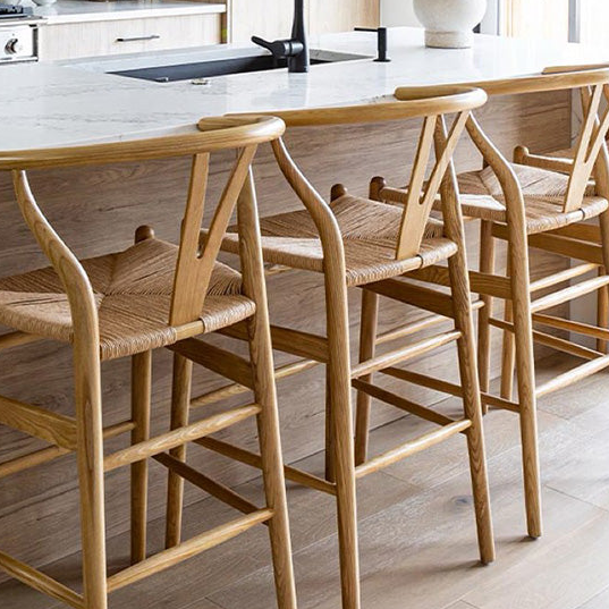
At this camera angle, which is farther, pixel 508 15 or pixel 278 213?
pixel 508 15

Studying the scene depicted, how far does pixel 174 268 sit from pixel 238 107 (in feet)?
1.26

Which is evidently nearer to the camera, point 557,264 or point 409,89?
point 409,89

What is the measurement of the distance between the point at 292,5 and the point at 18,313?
387cm

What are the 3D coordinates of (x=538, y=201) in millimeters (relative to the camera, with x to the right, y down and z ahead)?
(503, -223, 2993)

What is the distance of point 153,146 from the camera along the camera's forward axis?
1.90 m

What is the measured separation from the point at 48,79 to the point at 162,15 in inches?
92.1

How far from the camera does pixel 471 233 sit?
11.6 feet

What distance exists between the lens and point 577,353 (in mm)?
3241

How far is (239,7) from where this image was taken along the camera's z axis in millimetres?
5338

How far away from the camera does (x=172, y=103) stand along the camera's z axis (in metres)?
2.52

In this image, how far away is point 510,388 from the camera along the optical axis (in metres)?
3.48

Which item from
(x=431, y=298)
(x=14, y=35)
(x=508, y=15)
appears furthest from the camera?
(x=508, y=15)

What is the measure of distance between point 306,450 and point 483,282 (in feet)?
2.03

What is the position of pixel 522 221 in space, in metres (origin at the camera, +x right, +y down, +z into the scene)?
(0.43, -0.16, 2.72)

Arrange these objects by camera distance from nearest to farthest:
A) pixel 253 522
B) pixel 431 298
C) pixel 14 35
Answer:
pixel 253 522, pixel 431 298, pixel 14 35

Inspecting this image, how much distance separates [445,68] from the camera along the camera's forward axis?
3077mm

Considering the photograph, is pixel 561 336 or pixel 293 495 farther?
pixel 561 336

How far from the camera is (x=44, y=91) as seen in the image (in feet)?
8.82

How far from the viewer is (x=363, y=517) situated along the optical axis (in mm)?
2860

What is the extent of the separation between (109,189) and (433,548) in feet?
3.10

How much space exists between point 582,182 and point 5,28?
7.99ft

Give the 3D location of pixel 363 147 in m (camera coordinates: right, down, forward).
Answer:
(0.13, -0.35, 3.12)
